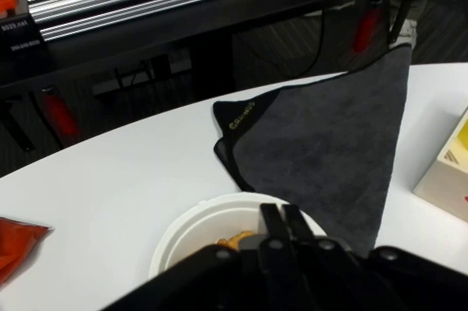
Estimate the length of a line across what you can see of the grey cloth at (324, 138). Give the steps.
Real span ≈ 20.5 cm
Endpoints: (216, 118), (394, 152)
Span in pixels = √((394 - 216)² + (152 - 118)²) = 181 px
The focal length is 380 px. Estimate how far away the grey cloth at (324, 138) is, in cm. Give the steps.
Depth = focal length × real span / span in pixels = 380 × 20.5 / 181 = 43.0 cm
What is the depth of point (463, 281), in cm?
10.8
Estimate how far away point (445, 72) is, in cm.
48.8
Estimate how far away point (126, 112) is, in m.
1.539
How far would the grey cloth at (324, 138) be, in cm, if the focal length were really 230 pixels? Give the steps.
Depth = focal length × real span / span in pixels = 230 × 20.5 / 181 = 26.0 cm
